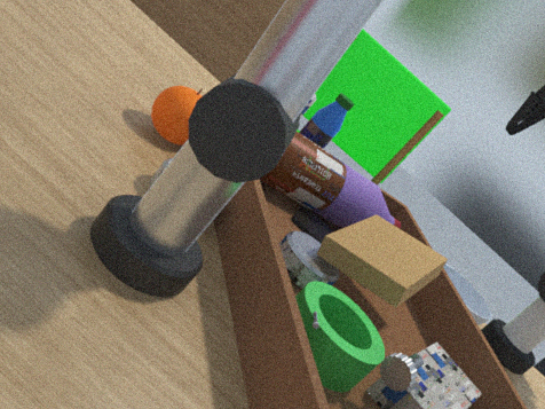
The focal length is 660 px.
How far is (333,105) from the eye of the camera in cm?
108.5

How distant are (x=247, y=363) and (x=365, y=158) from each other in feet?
5.635

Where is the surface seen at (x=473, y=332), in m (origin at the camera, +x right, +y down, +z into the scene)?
(0.279, 0.178, 0.907)

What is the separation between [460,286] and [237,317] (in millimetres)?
627

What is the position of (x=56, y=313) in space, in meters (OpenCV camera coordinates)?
(-0.164, 0.083, 0.505)

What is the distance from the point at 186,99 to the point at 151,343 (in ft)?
1.266

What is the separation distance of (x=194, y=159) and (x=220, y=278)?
18.3 cm

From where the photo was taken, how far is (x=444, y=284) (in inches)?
39.02

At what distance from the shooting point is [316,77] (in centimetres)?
53.3

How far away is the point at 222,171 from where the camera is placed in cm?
54.5

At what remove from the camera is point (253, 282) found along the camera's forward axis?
660 millimetres

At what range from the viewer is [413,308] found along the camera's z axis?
1.019 metres

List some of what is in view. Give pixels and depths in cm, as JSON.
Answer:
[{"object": "box", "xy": [427, 399], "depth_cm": 71.4}, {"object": "can", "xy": [306, 260], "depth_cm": 79.1}, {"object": "bolt", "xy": [400, 370], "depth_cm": 67.2}]

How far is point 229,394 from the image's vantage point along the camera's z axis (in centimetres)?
56.7

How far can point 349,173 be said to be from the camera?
3.273ft
